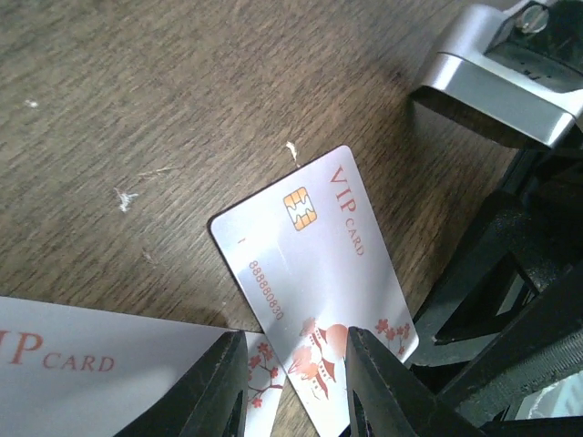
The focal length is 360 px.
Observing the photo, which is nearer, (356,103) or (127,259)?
(127,259)

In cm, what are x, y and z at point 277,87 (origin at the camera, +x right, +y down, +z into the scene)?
(-0.5, -3.8, 10.2)

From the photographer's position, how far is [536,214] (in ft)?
0.442

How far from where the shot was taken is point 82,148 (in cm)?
7.7

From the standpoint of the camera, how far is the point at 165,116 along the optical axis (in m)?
0.086

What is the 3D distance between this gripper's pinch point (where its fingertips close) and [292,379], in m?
0.020

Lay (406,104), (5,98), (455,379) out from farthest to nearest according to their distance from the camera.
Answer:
(406,104) → (455,379) → (5,98)

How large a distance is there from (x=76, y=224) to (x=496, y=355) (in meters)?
0.110

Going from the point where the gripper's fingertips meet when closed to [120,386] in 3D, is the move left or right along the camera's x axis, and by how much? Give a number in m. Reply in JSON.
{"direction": "left", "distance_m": 0.042}

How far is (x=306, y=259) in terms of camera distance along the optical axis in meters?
0.110

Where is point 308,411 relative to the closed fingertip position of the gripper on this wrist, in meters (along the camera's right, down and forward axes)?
(0.004, 0.026, 0.019)

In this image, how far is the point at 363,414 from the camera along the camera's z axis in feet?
0.275

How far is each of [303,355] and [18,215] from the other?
0.083 metres

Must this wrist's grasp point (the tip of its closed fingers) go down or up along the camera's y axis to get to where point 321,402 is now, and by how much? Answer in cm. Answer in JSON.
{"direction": "down", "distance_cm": 2.5}

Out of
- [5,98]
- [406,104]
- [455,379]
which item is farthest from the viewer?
[406,104]

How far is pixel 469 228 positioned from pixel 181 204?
4.79 inches

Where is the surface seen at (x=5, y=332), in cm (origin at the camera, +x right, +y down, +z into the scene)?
(-5.8, 2.2, 7.1)

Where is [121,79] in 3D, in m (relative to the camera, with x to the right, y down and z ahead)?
(-0.039, -0.032, 0.080)

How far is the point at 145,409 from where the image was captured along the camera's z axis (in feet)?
0.282

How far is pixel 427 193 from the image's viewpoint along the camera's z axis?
141 mm

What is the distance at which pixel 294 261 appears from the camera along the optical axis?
10.8 cm

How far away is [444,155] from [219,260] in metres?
0.104

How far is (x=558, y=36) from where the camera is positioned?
8.0cm

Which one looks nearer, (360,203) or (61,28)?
(61,28)

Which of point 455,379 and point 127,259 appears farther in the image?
point 455,379

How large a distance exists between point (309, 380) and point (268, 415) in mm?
16

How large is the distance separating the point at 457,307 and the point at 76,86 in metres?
0.153
